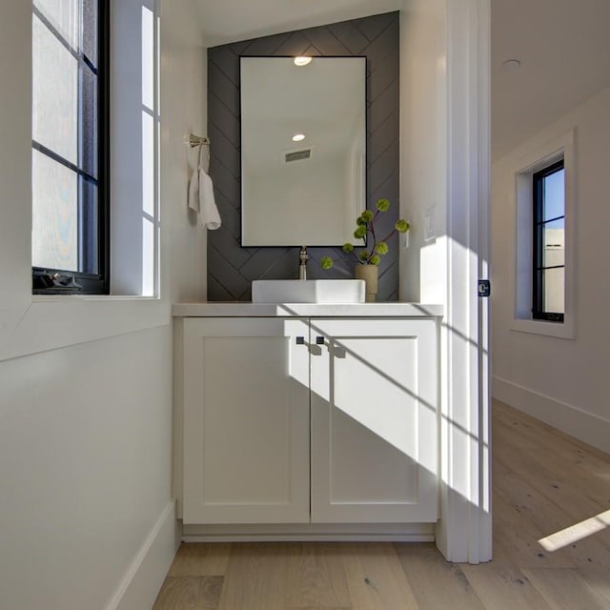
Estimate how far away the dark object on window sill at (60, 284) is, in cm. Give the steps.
Opposite edges: (32, 284), (81, 284)
Actual span: about 11.3 cm
Span in pixels = 81 - 32 = 49 px
Focal length: about 450 px
Distance = focal length * actual span / span in pixels = 450 * 11.3 / 49 = 103.8 cm
